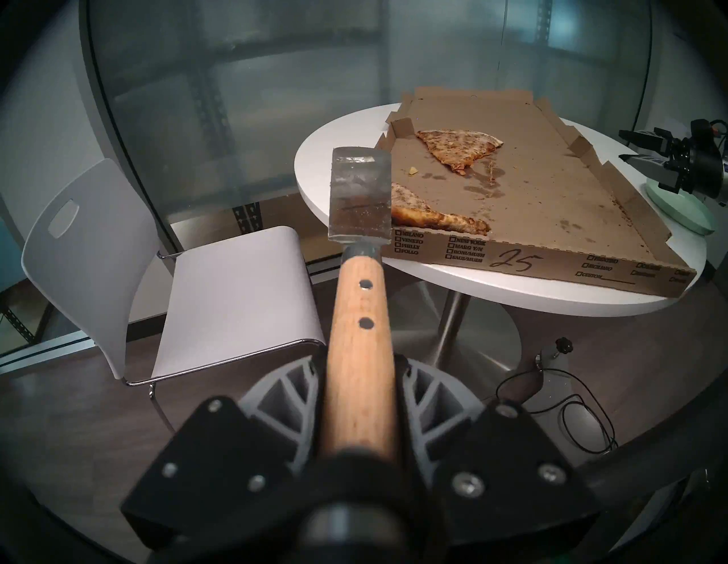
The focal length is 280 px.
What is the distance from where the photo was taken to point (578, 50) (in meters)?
0.944

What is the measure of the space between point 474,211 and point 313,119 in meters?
0.757

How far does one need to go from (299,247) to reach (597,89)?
1.710 metres

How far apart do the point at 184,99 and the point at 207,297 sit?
23.58 inches

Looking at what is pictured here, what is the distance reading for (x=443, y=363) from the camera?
3.310ft

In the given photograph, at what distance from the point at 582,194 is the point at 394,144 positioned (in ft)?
1.214

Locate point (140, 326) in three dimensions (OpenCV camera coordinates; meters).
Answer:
(-0.968, 0.203, 1.087)

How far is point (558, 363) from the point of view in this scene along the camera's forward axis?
2.952 ft

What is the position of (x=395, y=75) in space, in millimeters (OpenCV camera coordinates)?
(115, -703, 877)

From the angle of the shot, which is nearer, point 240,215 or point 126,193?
point 126,193

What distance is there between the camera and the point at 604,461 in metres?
0.445

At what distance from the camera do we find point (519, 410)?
0.239 feet

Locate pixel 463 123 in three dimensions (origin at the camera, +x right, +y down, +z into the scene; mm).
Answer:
(263, -405, 674)

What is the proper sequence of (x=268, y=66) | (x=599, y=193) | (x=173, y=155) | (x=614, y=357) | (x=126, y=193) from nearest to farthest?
1. (x=599, y=193)
2. (x=126, y=193)
3. (x=268, y=66)
4. (x=173, y=155)
5. (x=614, y=357)

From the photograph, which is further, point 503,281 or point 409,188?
point 409,188

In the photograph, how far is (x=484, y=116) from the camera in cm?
71.1

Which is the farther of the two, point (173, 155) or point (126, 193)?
point (173, 155)

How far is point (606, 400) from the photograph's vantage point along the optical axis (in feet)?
2.792

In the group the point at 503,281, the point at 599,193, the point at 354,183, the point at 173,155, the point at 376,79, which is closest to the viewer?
the point at 354,183

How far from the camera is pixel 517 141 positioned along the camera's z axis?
0.581m

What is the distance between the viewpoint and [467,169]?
18.71 inches

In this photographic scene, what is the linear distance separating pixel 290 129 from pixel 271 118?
0.072m

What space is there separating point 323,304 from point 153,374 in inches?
28.57
